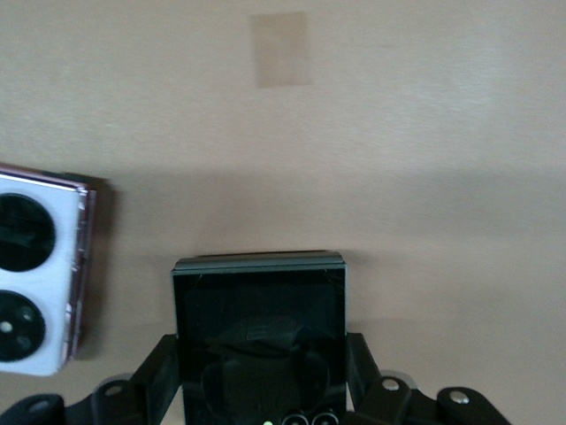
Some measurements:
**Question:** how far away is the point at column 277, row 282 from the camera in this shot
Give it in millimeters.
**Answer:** 140 mm

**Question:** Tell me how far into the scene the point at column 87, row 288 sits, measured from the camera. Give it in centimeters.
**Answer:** 15.7 cm

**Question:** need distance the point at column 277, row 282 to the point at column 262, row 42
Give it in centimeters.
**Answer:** 10.1 cm

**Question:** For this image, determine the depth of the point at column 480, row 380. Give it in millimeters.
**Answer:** 172 mm

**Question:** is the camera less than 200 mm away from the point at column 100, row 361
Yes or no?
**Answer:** Yes

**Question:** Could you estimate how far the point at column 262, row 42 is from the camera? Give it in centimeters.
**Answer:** 14.4 cm

